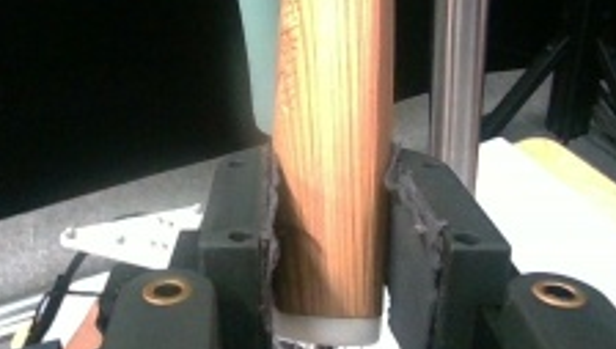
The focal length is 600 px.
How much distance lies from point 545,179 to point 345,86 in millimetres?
548

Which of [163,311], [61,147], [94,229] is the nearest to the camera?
[163,311]

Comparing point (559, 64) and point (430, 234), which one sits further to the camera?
point (559, 64)

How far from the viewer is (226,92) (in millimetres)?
1406

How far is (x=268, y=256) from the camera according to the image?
0.266ft

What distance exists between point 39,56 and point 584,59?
4.096 feet

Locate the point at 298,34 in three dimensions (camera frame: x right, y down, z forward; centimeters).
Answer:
(-0.2, -2.5, 10.8)

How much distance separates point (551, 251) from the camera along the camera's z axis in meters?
0.530

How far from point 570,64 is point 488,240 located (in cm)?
158.1

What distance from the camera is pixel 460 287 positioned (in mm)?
77

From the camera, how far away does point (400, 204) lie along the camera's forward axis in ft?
0.317

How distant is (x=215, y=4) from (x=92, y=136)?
412 mm

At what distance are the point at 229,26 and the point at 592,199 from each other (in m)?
0.914

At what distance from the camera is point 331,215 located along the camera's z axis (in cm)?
10.4

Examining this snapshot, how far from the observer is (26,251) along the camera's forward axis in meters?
1.522

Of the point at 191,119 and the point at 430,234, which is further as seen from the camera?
the point at 191,119

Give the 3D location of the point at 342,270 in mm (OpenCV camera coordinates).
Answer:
(6, 16, 103)

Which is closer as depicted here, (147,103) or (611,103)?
(147,103)

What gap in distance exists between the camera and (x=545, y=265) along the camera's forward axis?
0.519 metres

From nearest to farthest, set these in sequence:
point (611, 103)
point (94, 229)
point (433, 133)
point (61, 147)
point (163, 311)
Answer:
point (163, 311) < point (433, 133) < point (94, 229) < point (61, 147) < point (611, 103)

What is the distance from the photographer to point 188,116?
4.608 ft

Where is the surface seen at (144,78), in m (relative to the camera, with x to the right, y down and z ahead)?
(-0.364, -0.214, 1.306)

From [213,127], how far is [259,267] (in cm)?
139.5
